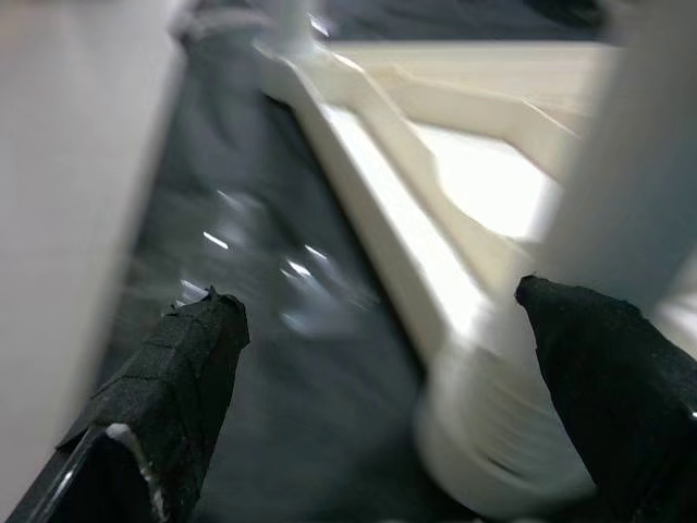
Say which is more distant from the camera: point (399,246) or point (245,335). Point (399,246)
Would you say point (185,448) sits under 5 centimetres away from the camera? No
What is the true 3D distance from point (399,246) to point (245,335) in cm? About 12.5 centimetres
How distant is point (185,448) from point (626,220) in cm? About 8.8 centimetres
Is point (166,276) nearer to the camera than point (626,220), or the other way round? Point (626,220)
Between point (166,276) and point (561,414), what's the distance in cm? About 19.5 centimetres
